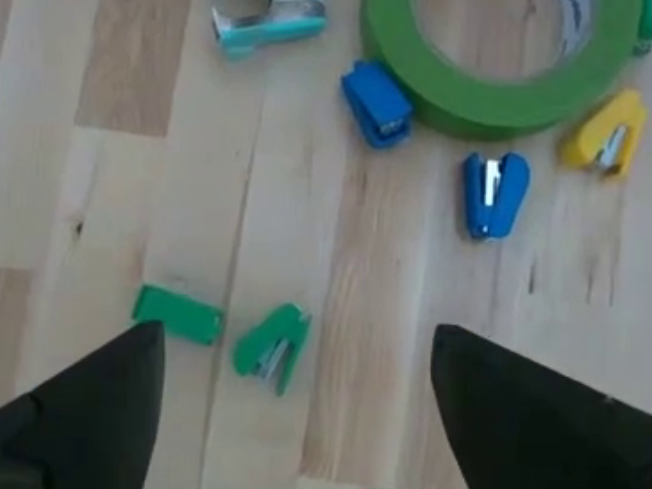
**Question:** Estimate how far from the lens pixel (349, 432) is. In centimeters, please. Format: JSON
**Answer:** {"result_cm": 26.8}

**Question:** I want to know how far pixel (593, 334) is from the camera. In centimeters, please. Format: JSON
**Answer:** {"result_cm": 28.4}

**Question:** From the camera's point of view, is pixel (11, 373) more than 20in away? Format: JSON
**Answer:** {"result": false}

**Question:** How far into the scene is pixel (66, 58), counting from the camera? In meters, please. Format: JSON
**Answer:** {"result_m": 0.273}

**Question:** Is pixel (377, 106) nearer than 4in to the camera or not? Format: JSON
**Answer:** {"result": false}

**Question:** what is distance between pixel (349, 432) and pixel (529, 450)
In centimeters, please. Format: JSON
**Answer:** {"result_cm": 19.8}

